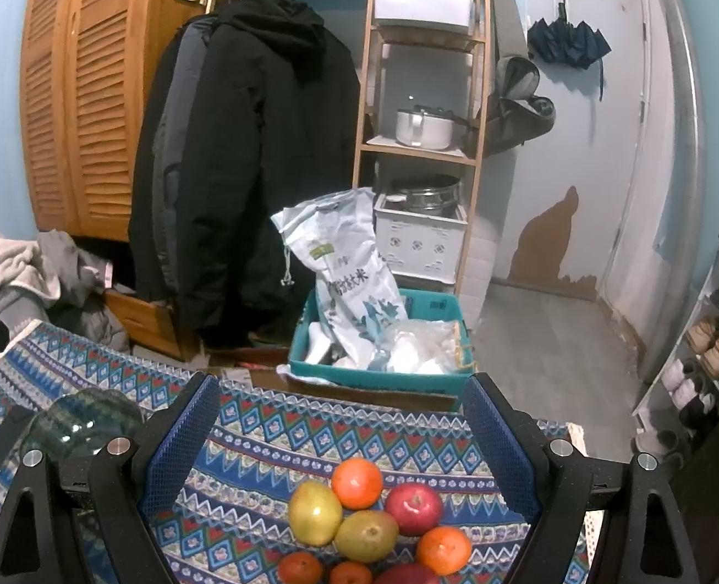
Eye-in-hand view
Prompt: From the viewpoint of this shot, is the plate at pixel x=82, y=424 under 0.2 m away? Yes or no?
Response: No

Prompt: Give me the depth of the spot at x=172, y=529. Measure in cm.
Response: I'd say 28.1 cm.

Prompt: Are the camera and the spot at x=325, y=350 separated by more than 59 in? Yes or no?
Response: No

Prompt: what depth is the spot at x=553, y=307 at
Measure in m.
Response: Somewhere near 1.514 m.

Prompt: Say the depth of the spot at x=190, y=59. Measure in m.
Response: 0.537 m, roughly.

